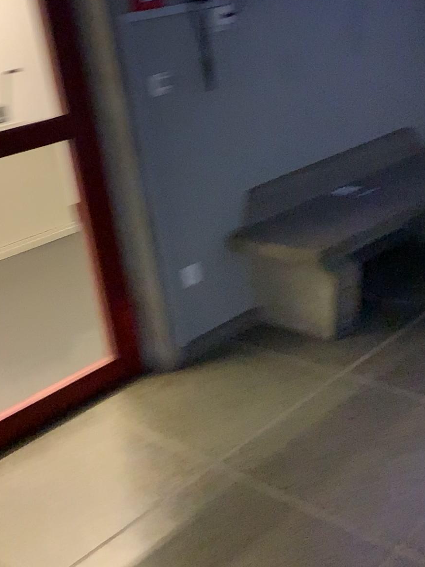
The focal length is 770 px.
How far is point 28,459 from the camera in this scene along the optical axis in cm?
272

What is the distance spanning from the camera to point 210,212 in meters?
3.30

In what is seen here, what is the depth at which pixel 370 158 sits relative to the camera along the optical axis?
391cm

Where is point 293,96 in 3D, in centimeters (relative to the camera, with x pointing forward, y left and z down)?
(357, -38, -88)

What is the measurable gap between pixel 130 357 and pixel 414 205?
1.39m

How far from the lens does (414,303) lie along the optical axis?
3422 mm

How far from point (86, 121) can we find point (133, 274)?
0.63 m

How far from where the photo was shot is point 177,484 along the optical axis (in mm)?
2451

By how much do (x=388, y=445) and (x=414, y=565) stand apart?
1.74ft

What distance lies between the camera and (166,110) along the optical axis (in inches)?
120

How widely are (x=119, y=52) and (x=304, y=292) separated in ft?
3.95

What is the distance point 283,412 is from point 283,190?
3.76 ft

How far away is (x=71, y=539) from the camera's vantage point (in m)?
2.27

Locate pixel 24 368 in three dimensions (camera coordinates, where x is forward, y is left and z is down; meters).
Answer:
(3.48, 0.84, 0.38)

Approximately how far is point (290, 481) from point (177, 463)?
39cm

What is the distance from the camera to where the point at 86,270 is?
3.02 metres

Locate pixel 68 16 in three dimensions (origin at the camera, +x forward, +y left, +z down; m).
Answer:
(2.75, 0.53, -0.98)

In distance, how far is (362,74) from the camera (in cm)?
394
